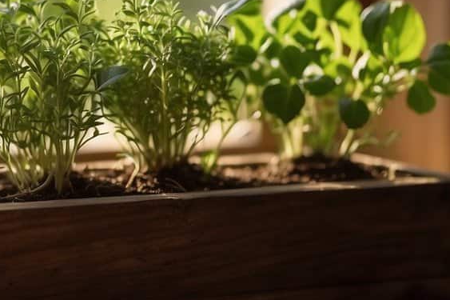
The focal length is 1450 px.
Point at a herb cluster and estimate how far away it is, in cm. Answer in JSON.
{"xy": [69, 77], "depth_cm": 95.0}
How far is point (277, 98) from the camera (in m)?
1.022
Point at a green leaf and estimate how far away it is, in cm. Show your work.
Position in the image: (404, 34)
Edge pixels: (402, 62), (405, 3)
Size in pixels = √((405 - 402)² + (62 - 3)²) = 59 px
Actual size ≈ 4.3 cm
Distance = focal length · actual size / size in pixels = 1450 · 4.3 / 59 = 105.7 cm
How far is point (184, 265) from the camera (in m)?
0.957
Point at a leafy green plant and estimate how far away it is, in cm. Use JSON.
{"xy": [344, 67], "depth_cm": 107.6}
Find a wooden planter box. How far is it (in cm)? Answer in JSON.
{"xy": [23, 270], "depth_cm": 91.7}
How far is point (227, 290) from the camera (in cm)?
97.1
